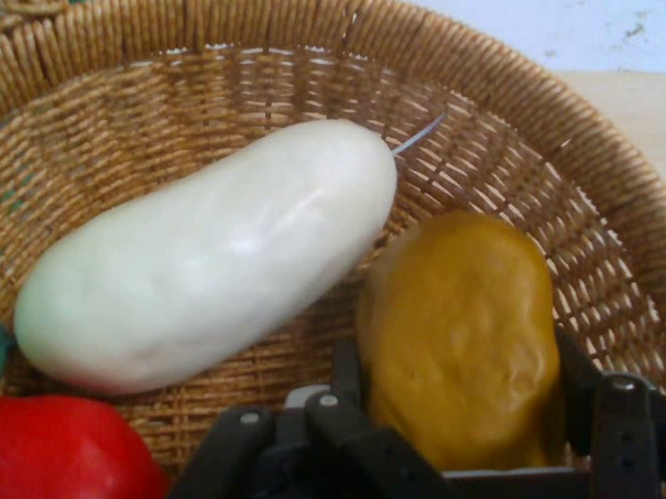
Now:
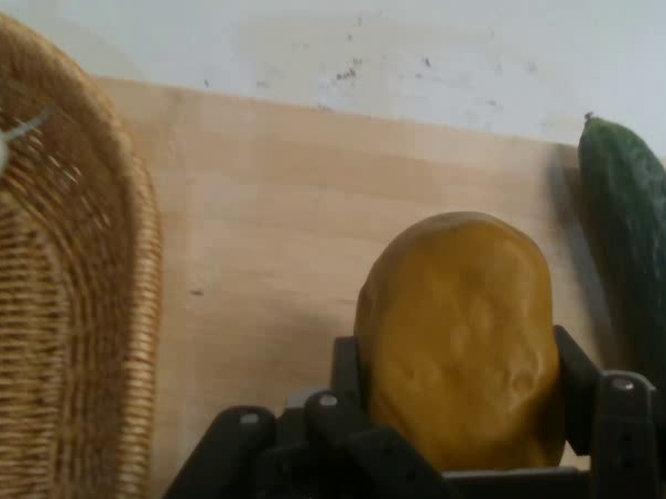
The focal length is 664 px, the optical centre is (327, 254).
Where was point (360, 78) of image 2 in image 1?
[649, 32]
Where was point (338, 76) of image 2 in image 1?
[627, 33]
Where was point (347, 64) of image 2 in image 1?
[633, 19]
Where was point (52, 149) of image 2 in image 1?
[438, 158]
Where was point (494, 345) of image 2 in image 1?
moved
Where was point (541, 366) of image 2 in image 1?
moved
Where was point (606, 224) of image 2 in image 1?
out of view
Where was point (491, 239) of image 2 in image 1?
moved
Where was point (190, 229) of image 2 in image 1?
hidden
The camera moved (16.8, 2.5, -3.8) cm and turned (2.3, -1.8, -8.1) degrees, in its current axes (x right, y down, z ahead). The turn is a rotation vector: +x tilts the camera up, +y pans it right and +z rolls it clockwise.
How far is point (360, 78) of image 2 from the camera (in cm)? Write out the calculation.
In image 1: (649, 32)
Lens distortion: small
With the camera's turn undone = (649, 32) rotated by (-2.3, 1.8, 8.1) degrees = (698, 107)
Shift in x = 698 - 360 = 338 px
Pixels from centre = 698 - 327 = 371 px
Depth = (focal length · move right - pixels from centre · move ahead) / shift = (664 · 16.8 - 371 · (-3.8)) / 338 = (11155.2 - (-1409.8)) / 338 = 12565 / 338 = 37.2 cm
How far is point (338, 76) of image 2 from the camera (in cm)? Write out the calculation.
In image 1: (627, 33)
Lens distortion: small
With the camera's turn undone = (627, 33) rotated by (-2.3, 1.8, 8.1) degrees = (675, 105)
Shift in x = 675 - 338 = 337 px
Pixels from centre = 675 - 327 = 348 px
Depth = (focal length · move right - pixels from centre · move ahead) / shift = (664 · 16.8 - 348 · (-3.8)) / 337 = (11155.2 - (-1322.4)) / 337 = 12477.6 / 337 = 37.0 cm
